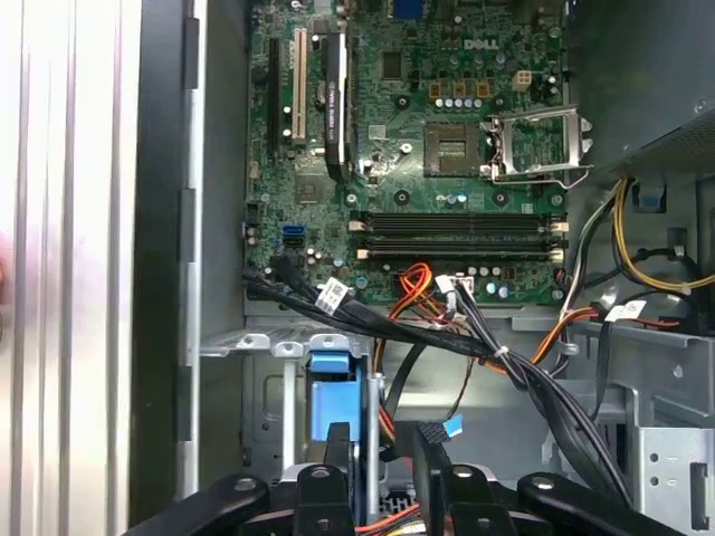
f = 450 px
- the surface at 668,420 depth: 22.0 centimeters
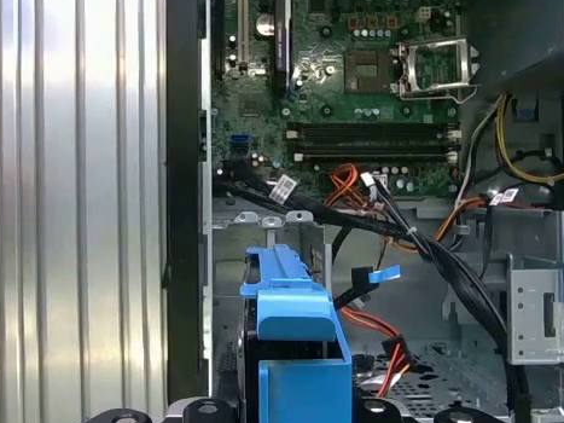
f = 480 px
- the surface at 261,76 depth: 44.3 centimeters
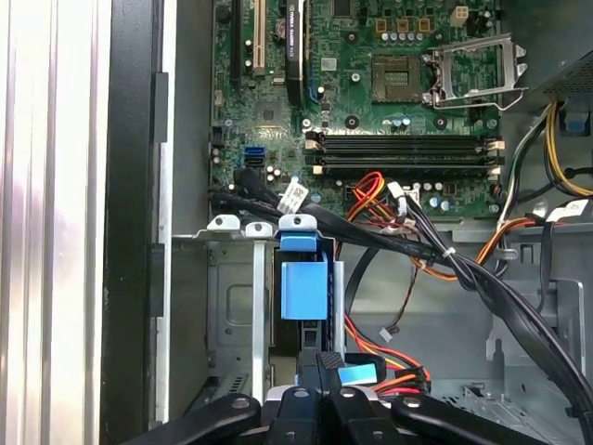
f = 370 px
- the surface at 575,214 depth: 22.2 centimeters
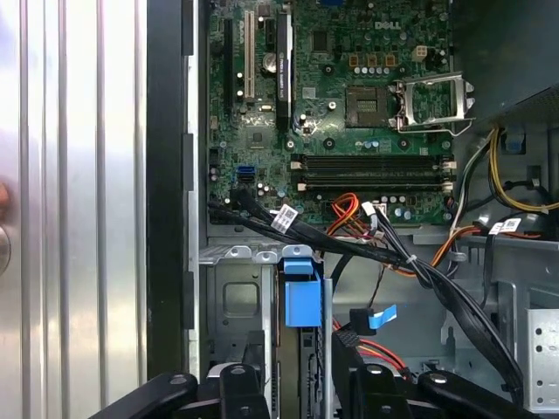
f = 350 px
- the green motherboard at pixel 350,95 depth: 34.6 centimeters
